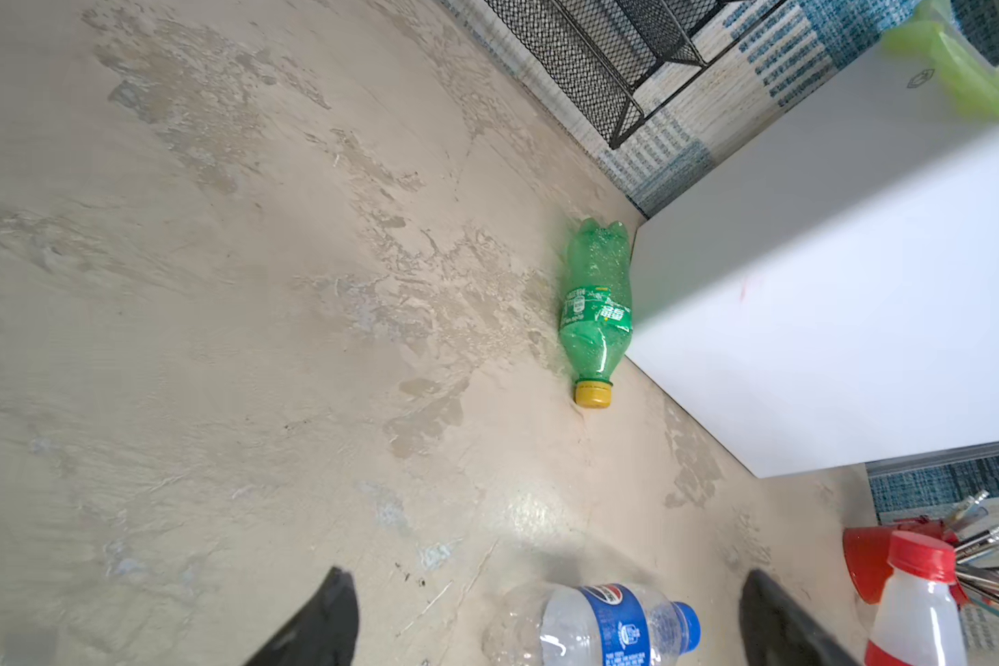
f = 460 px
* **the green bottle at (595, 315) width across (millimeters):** 59
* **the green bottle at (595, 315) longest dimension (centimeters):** 16.0
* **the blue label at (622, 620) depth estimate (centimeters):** 27.6
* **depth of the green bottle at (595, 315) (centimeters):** 38.5
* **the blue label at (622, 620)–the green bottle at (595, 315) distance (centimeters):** 20.6
